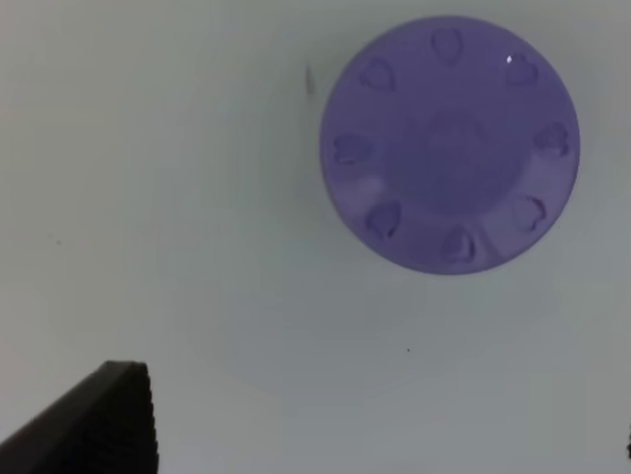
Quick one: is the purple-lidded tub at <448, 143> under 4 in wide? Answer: yes
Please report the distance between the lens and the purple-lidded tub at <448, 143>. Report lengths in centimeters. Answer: 22 cm.
